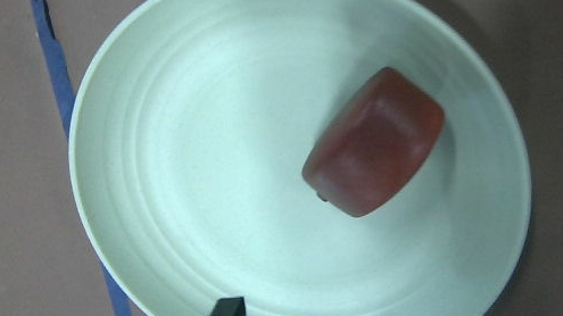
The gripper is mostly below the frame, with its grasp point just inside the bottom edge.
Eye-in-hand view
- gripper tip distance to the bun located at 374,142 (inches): 2.2
